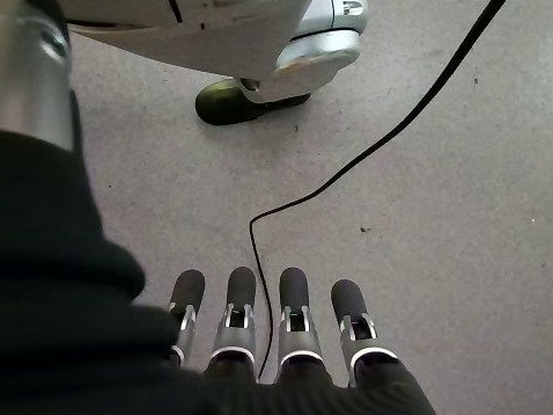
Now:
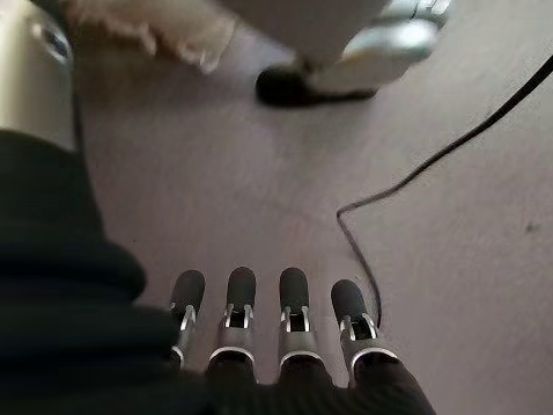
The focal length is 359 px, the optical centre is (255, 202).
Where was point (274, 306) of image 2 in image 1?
hidden
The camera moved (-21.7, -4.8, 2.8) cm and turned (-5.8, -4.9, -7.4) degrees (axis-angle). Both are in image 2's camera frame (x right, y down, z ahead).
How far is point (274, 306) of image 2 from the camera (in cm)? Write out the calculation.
Match in image 1: hidden, so can't triangulate
Depth by eye ≈ 74.1 cm
